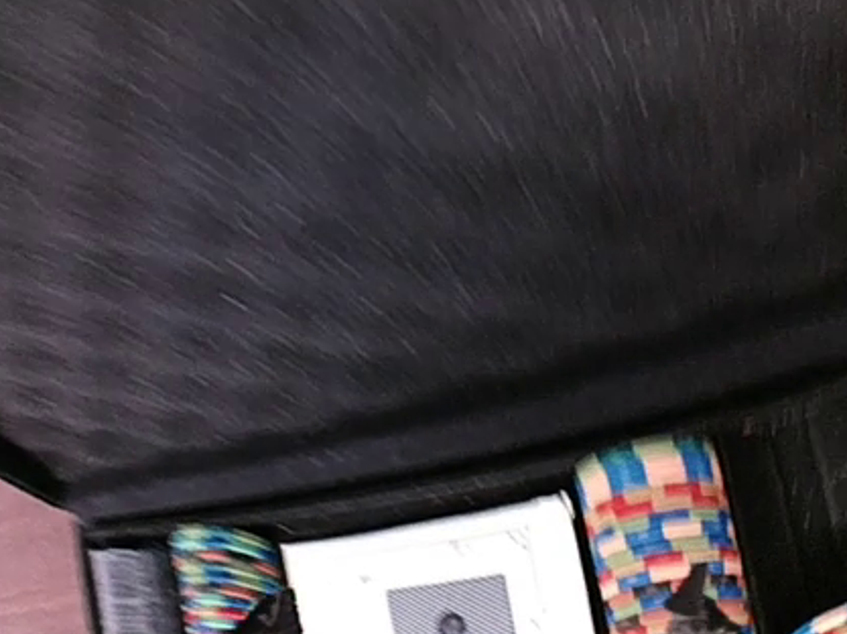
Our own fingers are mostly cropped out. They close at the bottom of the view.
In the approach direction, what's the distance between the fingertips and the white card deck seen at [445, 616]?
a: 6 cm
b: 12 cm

a

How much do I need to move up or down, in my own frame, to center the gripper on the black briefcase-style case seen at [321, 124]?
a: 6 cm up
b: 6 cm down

a

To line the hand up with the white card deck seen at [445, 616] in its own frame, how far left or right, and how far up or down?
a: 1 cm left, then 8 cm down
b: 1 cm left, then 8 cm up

a

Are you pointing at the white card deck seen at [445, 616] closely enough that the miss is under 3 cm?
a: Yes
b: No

b

